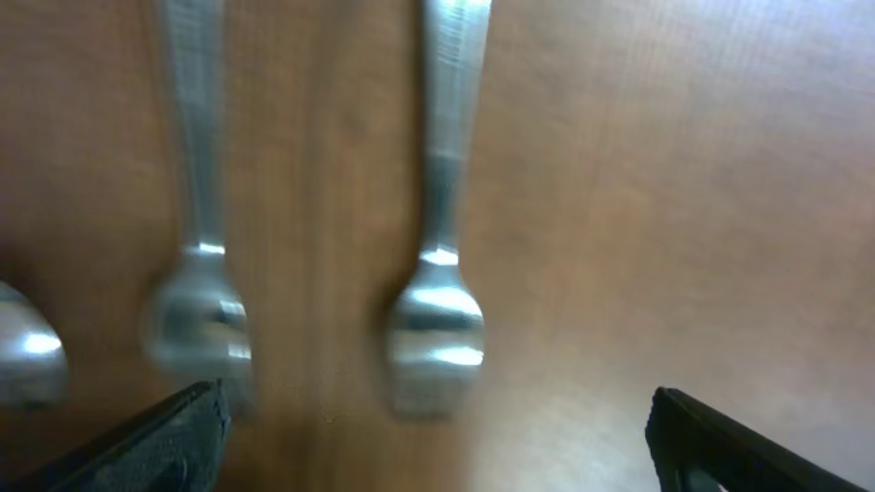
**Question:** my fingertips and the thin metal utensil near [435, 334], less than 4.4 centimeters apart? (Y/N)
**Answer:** N

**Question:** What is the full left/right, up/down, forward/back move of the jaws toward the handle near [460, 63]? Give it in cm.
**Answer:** right 0.7 centimeters / up 6.6 centimeters / forward 6.5 centimeters

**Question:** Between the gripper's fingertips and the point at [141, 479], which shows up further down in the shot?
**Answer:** the point at [141, 479]

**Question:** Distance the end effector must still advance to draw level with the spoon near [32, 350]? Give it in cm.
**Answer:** 4.5 centimeters

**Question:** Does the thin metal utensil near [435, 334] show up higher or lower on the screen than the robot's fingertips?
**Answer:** higher

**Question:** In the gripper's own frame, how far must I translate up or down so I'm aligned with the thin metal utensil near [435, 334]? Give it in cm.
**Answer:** down 2.3 centimeters

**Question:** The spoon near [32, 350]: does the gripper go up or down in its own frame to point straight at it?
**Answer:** down

